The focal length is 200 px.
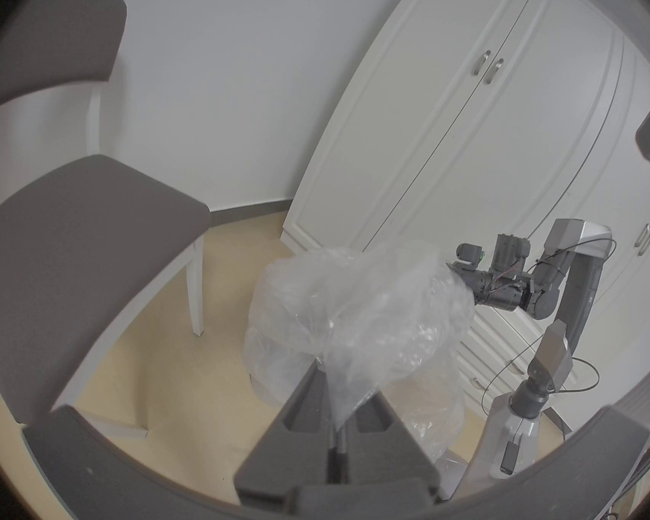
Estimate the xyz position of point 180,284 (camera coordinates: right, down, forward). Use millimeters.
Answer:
(-510, 89, 605)

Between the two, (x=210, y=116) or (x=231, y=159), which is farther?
(x=231, y=159)

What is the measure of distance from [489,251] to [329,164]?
0.65 m

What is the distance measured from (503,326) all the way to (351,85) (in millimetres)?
1041

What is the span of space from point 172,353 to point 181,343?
4.1 cm

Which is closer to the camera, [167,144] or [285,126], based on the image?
[167,144]

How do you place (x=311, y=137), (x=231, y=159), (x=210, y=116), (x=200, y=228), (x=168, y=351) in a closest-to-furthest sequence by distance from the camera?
(x=200, y=228) < (x=168, y=351) < (x=210, y=116) < (x=231, y=159) < (x=311, y=137)

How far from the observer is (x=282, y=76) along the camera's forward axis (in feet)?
1.84

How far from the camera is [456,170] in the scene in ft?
1.60

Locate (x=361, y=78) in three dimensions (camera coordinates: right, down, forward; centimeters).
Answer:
(12.2, -64.8, 53.1)

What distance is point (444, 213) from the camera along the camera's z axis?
0.55 meters

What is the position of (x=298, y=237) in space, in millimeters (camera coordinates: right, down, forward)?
(-127, -107, 934)

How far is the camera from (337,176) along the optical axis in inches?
28.32

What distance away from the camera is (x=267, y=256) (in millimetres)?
907

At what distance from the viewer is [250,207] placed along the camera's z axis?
3.227ft

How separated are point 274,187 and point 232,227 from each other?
1.012 ft

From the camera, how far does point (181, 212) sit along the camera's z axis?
0.849 ft

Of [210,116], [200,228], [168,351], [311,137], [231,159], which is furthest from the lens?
[311,137]

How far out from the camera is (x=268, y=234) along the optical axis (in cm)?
102.3

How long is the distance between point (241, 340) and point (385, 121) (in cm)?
86.3

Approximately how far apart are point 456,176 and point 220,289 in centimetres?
88.1

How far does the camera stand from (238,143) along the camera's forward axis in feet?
2.18

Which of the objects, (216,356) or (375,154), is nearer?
(216,356)
